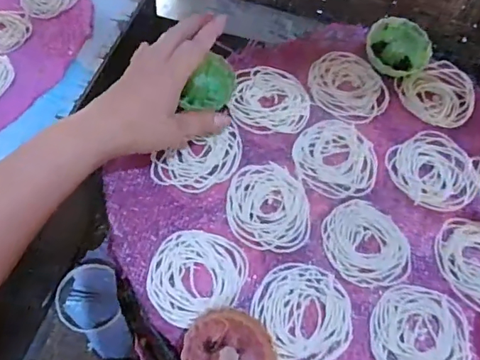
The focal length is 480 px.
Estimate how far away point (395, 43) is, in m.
0.454
